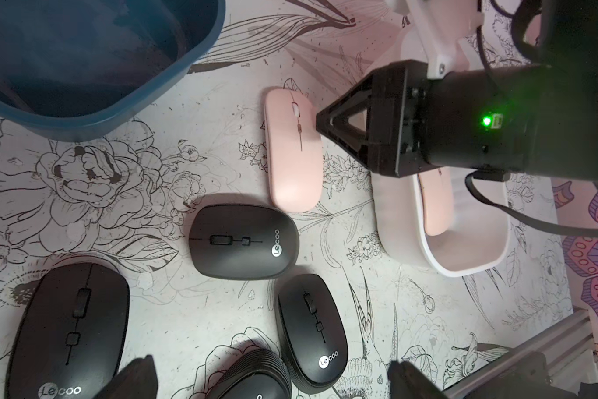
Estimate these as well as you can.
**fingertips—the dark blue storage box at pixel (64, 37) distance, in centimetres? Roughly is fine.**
26 cm.

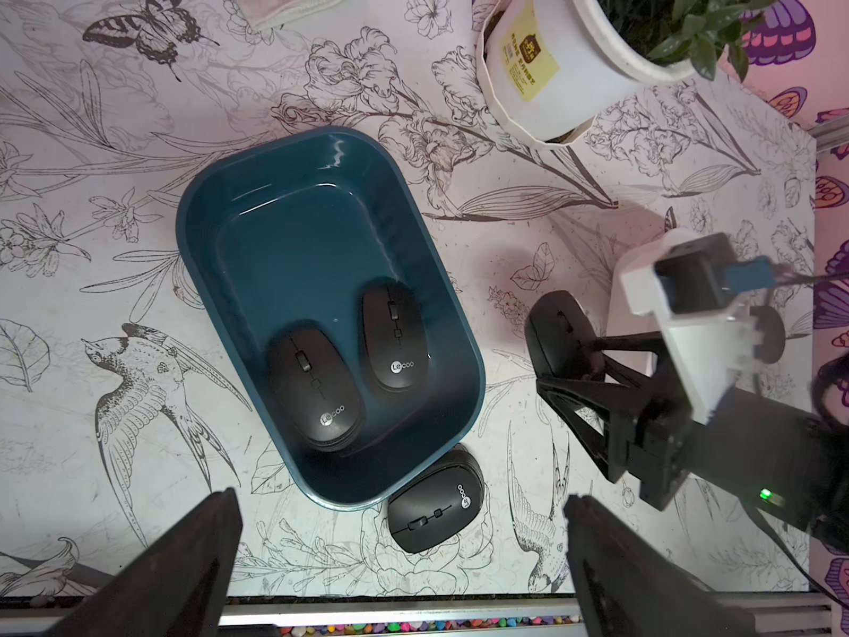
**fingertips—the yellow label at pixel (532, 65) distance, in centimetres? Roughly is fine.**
37 cm.

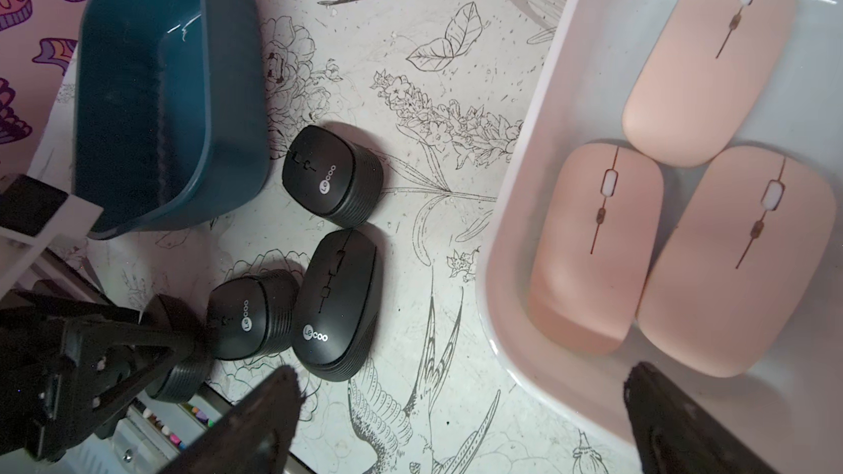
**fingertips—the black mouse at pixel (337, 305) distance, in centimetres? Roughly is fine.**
16 cm.

